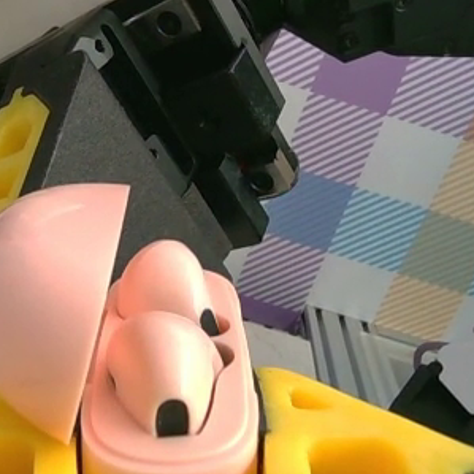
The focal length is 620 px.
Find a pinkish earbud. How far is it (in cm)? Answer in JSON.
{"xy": [165, 365], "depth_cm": 6.4}
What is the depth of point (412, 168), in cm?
69.4
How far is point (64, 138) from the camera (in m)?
0.106
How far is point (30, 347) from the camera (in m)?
0.063
